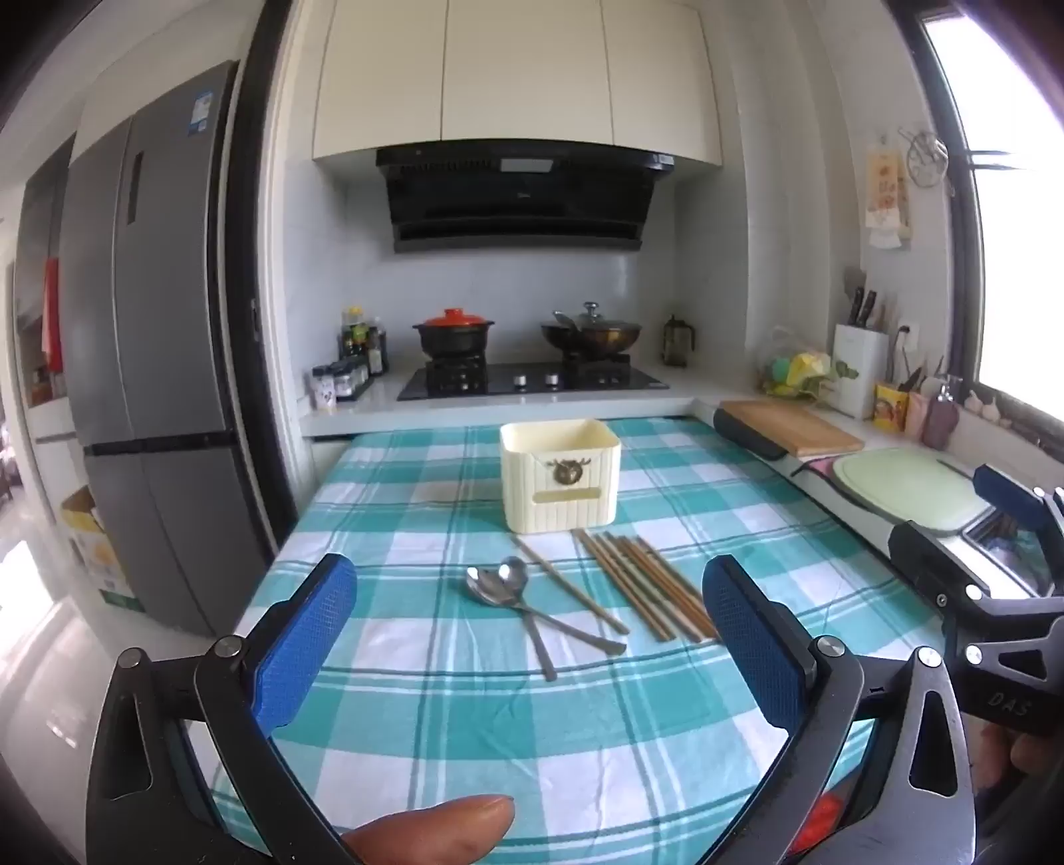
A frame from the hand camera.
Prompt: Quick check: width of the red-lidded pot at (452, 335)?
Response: Approx. 20 cm.

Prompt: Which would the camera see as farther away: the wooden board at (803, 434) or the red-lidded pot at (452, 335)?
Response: The red-lidded pot.

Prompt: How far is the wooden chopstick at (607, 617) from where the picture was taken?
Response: Approx. 41 cm.

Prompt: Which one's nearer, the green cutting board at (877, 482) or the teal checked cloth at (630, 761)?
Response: The teal checked cloth.

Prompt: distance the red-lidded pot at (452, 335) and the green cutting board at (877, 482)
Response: Approx. 109 cm.

